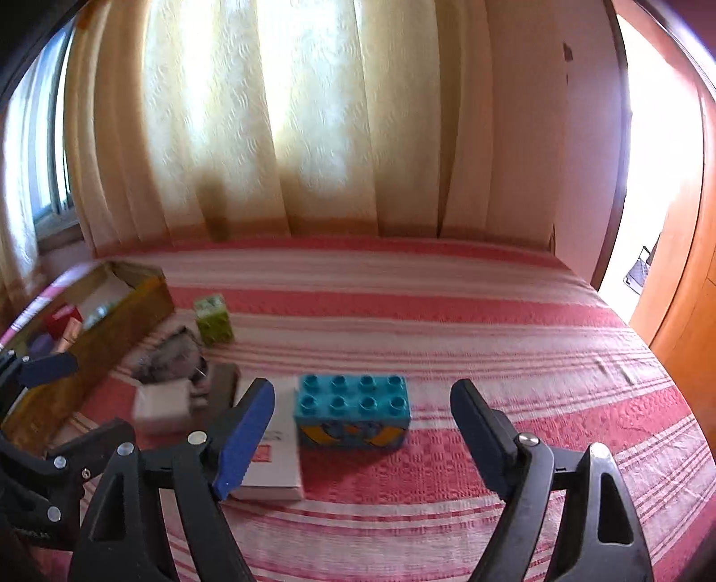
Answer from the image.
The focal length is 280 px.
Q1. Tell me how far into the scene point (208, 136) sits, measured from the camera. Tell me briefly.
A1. The distance between the lens and point (208, 136) is 14.3 inches.

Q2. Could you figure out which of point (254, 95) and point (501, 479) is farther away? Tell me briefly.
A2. Given point (254, 95) and point (501, 479), the farther one from the lens is point (254, 95).

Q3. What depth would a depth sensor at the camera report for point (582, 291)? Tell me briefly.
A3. Along the camera's viewing axis, point (582, 291) is 13.3 inches out.

